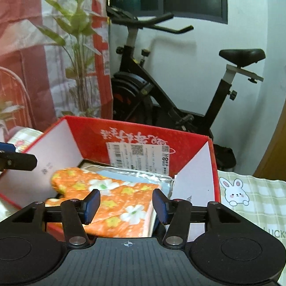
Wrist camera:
farther one between point (35,101) and point (95,140)	point (35,101)
distance camera to the white shipping label located at (138,154)	33.2 centimeters
more distant of point (112,115) / point (6,122)	point (112,115)
